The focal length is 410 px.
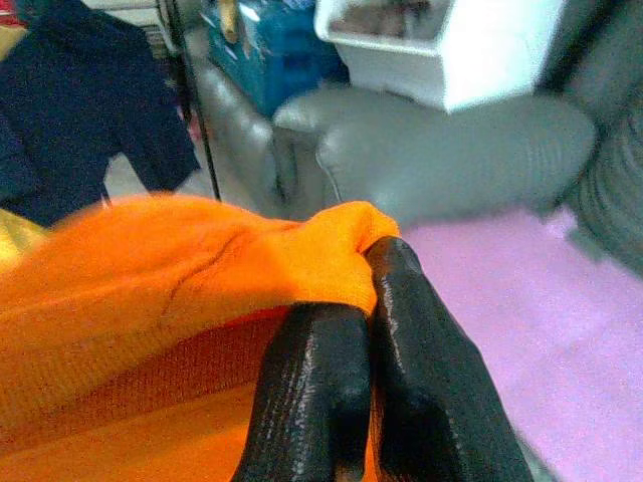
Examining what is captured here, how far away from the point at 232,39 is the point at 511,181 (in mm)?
777

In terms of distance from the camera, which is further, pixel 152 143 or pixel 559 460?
pixel 152 143

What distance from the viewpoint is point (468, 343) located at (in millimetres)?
65

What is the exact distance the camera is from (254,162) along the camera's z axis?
1.032 metres

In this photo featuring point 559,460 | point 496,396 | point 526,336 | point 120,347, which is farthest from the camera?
point 526,336

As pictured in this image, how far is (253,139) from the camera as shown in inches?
40.48

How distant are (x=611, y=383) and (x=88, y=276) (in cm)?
64.8

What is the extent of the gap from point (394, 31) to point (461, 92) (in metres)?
0.179

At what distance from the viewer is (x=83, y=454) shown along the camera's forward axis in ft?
0.314

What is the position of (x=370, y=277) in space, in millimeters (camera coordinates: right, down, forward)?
(9, 7, 72)

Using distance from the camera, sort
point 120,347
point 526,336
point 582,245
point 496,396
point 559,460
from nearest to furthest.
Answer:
point 496,396, point 120,347, point 559,460, point 526,336, point 582,245

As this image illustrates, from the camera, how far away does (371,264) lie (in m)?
0.076

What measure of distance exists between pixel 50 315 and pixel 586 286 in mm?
773

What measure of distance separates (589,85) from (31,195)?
3.612 ft

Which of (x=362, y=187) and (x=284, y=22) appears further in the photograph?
(x=284, y=22)

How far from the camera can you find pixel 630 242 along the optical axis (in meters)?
0.736

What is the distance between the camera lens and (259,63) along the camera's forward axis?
94.6cm

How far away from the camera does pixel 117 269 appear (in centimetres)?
9.2

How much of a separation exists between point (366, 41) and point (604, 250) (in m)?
0.611

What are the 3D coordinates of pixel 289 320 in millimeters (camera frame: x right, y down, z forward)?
(-5, 13, 64)

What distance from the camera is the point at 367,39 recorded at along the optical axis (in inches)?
32.36

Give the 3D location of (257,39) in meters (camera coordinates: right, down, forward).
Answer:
(-0.145, -0.450, 0.925)
